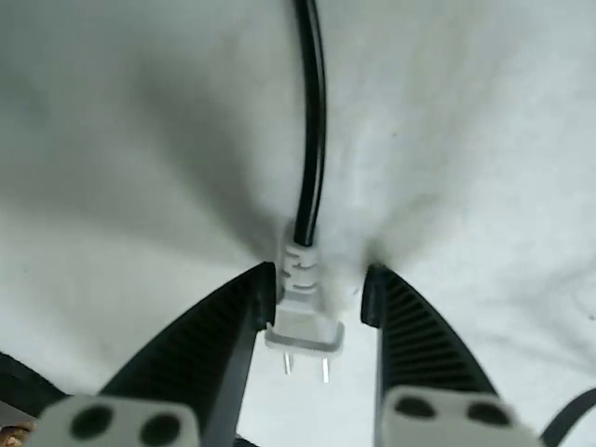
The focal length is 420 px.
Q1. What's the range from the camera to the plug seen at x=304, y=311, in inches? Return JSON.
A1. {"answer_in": 5.1}

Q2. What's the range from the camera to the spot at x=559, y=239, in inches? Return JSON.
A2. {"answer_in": 3.8}

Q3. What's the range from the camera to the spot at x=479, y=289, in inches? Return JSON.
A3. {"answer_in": 4.5}

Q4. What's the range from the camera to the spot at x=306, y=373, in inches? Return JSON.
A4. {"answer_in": 6.4}

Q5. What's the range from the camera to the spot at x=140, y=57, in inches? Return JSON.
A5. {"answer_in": 3.2}

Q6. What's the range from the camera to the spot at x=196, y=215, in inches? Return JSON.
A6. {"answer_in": 4.4}

